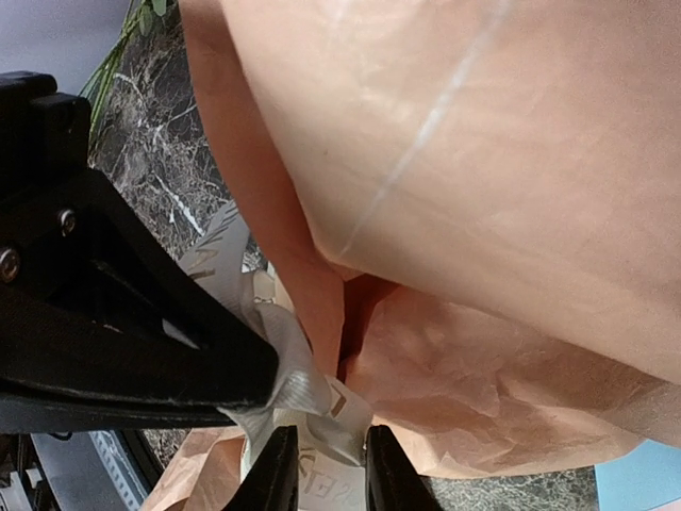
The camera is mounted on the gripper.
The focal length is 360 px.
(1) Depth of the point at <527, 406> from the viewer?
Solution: 10.3 cm
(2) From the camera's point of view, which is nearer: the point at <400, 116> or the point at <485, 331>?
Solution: the point at <400, 116>
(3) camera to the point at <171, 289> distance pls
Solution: 7.9 cm
